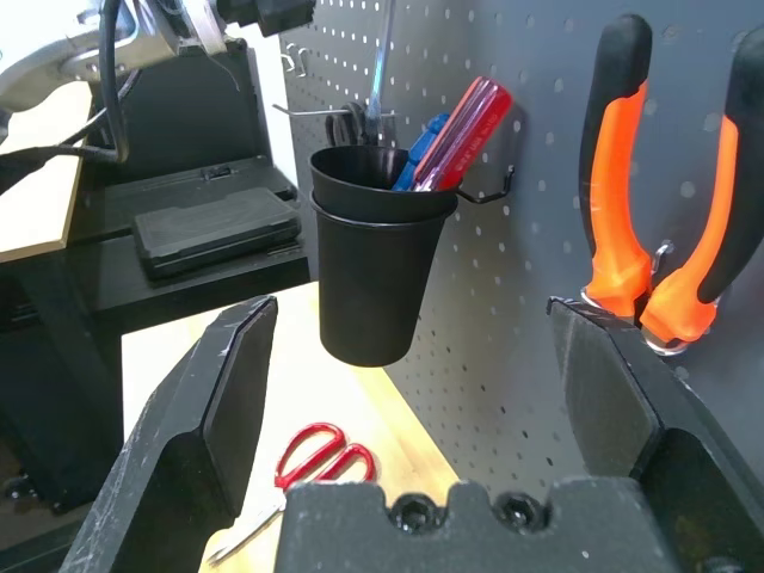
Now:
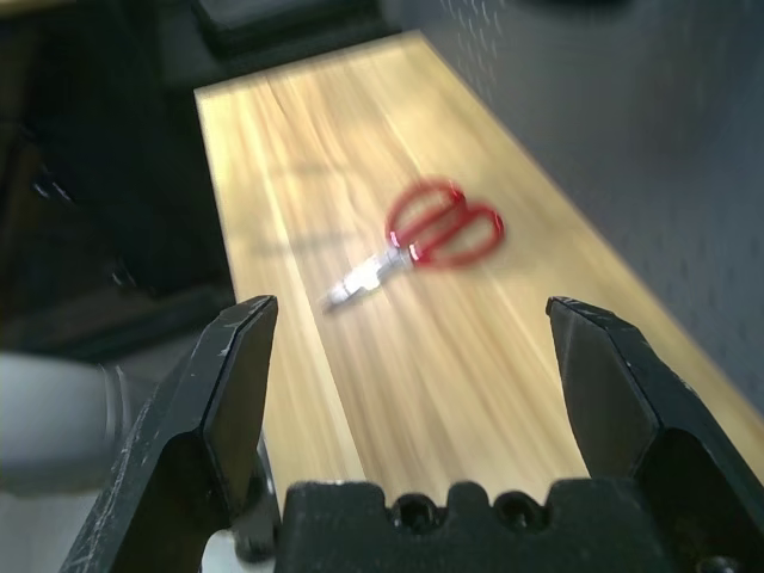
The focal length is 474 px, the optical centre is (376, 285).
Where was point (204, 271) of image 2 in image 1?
hidden
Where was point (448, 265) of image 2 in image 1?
hidden
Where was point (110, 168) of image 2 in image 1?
[31, 386]
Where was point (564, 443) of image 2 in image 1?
out of view
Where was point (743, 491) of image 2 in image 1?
on the gripper
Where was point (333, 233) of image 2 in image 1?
hidden
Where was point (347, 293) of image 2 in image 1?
[233, 543]
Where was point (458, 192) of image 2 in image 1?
[340, 435]
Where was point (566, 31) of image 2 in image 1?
hidden
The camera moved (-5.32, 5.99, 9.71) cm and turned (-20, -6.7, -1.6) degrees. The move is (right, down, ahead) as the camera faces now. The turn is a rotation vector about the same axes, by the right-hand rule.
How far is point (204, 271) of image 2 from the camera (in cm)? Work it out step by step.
Same point in image 1: hidden, so can't triangulate
Estimated depth ≈ 109.9 cm
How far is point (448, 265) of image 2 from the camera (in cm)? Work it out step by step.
Same point in image 1: hidden, so can't triangulate
Estimated depth ≈ 37.7 cm
